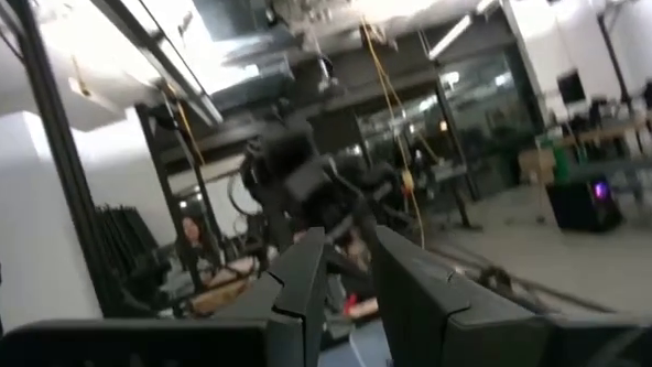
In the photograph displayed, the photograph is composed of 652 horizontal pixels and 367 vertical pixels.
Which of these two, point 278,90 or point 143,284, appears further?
point 278,90

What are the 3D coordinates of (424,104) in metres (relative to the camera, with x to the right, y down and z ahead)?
(1.366, -1.099, 4.968)

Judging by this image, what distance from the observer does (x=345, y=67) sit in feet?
15.839

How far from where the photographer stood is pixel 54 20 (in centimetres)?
250.7

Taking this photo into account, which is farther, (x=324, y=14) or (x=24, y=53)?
(x=324, y=14)

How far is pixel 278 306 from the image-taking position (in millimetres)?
61

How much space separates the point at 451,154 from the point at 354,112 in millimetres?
1489

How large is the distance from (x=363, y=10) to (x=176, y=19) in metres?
1.965

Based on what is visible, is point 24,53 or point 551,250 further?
point 551,250

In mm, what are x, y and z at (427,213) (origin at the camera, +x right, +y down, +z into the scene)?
(1370, 398, 4828)

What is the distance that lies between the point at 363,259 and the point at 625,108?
157.13 inches

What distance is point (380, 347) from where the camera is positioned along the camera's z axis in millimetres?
572

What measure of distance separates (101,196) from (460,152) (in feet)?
15.340

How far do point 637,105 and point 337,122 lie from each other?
310.4 centimetres

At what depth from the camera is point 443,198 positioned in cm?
484.2

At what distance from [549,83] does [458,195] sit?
190.5 cm

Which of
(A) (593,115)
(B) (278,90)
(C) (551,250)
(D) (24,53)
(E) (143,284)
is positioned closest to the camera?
(D) (24,53)

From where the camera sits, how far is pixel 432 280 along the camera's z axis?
0.235 feet

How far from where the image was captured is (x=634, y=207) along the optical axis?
3087mm

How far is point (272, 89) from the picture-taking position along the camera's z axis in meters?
4.674

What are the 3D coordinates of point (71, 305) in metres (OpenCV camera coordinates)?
(-2.489, 1.194, 3.429)

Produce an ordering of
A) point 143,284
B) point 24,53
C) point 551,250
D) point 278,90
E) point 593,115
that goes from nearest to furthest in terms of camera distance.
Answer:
point 24,53
point 143,284
point 551,250
point 593,115
point 278,90

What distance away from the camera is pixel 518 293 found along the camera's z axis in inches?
25.62
